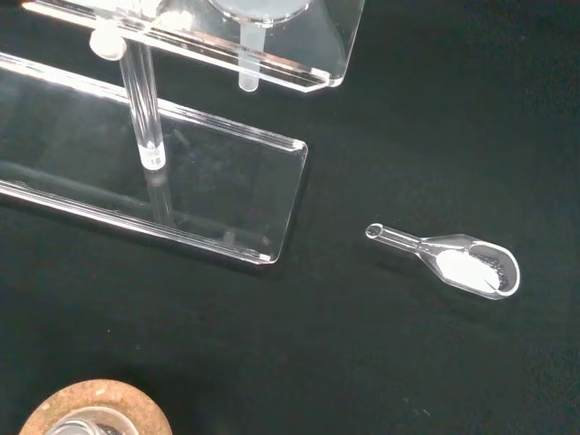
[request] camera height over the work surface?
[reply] The camera is at 348mm.
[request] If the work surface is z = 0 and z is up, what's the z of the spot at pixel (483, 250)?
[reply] It's 17mm up.
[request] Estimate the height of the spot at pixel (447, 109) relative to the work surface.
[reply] Its height is 0mm.
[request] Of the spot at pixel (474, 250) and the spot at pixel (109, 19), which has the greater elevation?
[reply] The spot at pixel (109, 19) is higher.
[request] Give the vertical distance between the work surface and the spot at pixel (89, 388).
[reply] Its height is 24mm.
